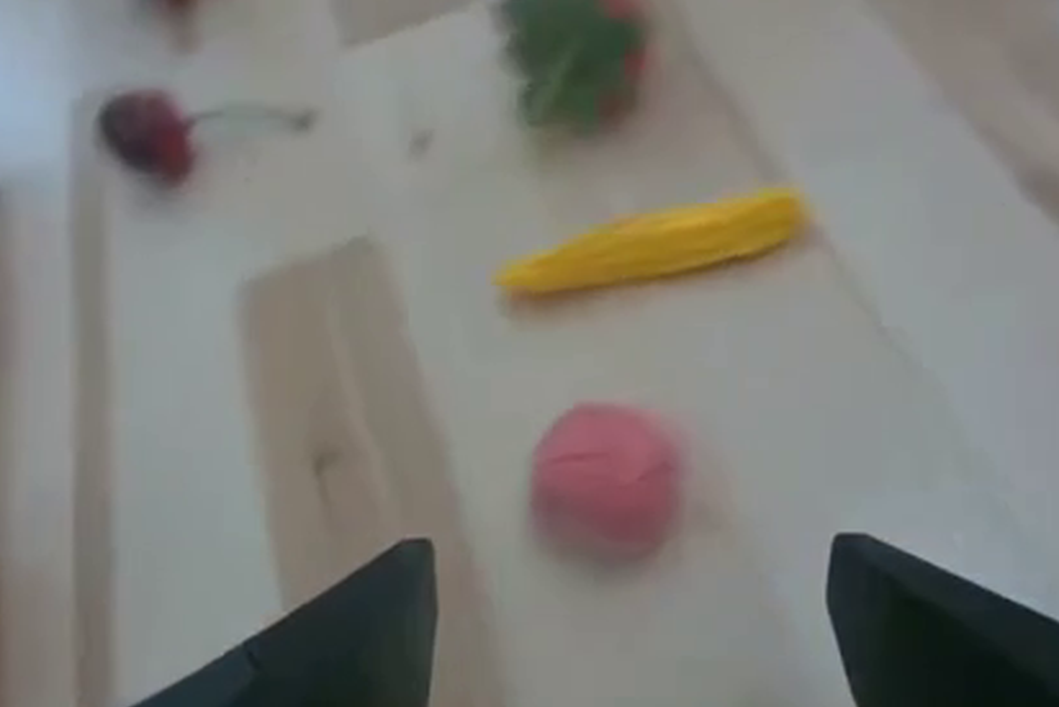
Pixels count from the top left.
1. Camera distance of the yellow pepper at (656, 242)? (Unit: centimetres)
18.0 centimetres
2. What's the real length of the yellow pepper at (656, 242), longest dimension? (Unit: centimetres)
6.9 centimetres
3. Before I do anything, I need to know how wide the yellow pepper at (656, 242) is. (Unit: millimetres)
14 millimetres
